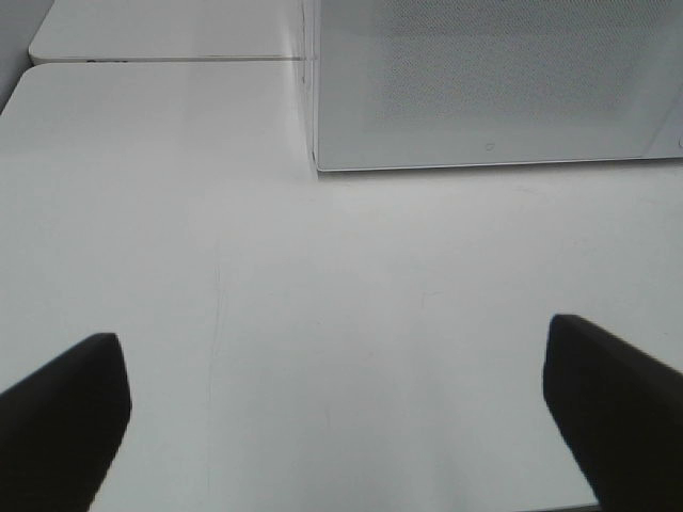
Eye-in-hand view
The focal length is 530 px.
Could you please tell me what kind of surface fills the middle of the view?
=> It is a plain, smooth, whitish surface with faint marks.
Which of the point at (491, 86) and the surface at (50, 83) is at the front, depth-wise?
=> the point at (491, 86)
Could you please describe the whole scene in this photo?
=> The photo looks over a mostly empty, pale surface with a few faint marks on it. At the top right is a smooth grey panel with a finely dotted area, and a white raised edge runs along the back on the left. Two dark gripper fingers reach in from the lower left and lower right.
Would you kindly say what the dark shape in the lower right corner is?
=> A black gripper finger
